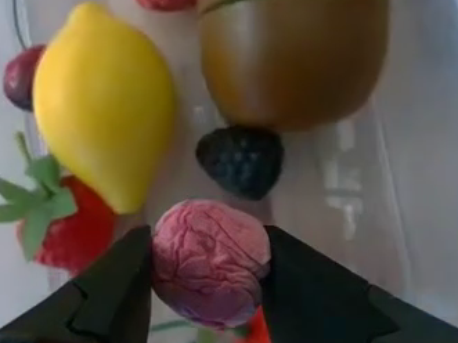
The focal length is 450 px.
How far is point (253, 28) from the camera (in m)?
0.108
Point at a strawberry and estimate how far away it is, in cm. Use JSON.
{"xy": [65, 226], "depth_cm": 15.3}
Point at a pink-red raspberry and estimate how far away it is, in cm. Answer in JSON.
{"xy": [209, 262], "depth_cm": 9.0}
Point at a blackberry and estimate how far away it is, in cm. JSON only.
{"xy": [241, 161], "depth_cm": 13.3}
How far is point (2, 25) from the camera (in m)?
0.175
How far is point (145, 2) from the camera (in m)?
0.147
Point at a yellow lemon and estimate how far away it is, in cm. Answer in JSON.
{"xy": [103, 105], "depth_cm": 12.7}
